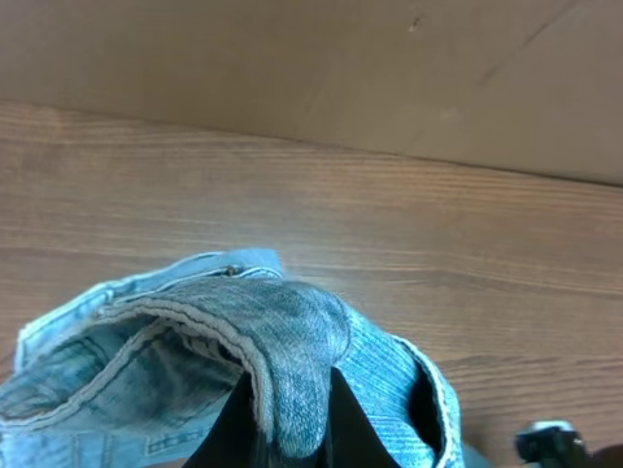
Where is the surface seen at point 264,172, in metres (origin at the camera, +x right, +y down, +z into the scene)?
(-0.057, -0.074, 0.509)

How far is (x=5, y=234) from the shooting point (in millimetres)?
413

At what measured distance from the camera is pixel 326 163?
0.535 metres

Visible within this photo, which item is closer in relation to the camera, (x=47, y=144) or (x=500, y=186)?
(x=47, y=144)

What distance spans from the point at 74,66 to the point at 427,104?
1.151 ft

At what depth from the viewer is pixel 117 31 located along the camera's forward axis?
0.344 meters

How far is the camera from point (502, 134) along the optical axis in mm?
509

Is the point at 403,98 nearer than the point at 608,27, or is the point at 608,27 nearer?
the point at 608,27

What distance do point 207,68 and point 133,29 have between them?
71 millimetres

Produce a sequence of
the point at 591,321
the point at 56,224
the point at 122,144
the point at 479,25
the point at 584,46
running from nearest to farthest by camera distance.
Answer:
the point at 479,25, the point at 584,46, the point at 56,224, the point at 122,144, the point at 591,321

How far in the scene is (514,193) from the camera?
0.600 metres

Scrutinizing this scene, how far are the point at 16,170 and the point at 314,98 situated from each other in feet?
1.059

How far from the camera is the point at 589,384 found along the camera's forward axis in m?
0.536

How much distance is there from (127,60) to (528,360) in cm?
55.7

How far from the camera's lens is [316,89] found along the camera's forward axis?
0.421 metres

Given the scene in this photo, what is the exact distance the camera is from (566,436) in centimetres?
36.2

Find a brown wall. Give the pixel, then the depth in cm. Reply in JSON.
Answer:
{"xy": [340, 65], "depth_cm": 38.4}

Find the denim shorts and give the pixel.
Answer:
(291, 351)

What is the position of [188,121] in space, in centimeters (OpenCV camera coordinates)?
(-14.3, -13.1, 48.8)
